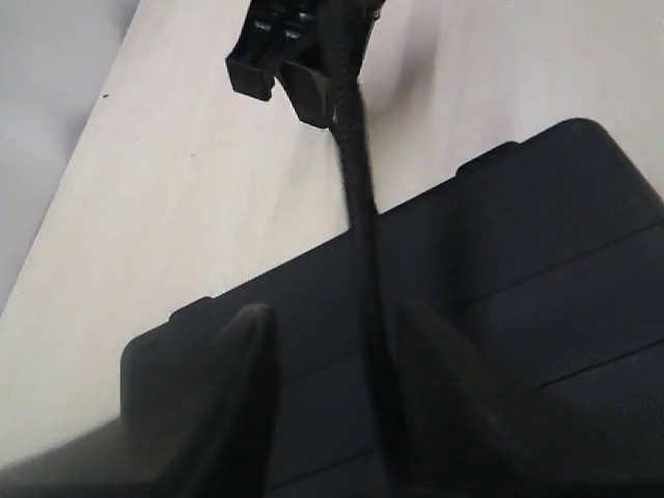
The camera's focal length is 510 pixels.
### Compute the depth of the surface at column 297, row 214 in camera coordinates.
The camera is 33.5 cm from the surface at column 297, row 214.

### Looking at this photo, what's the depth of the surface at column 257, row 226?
It's 34.7 cm away.

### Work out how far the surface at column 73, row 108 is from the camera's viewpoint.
Close to 50.5 cm.

